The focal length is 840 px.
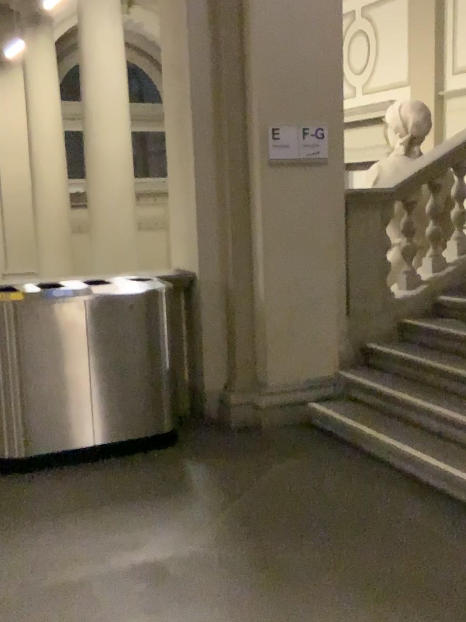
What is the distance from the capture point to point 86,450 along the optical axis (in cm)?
495

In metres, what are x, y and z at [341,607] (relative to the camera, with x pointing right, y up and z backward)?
(0.40, -1.09, -3.05)

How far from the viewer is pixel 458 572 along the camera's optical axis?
10.7 ft

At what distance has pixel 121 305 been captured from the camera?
492cm

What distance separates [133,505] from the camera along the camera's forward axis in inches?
164

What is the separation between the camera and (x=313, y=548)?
357 centimetres

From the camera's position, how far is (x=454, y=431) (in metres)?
4.57

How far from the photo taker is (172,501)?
4197mm

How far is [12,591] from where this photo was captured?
3300mm

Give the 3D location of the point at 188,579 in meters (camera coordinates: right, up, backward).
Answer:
(-0.18, -1.07, -3.33)

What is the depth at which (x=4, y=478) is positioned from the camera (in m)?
4.65
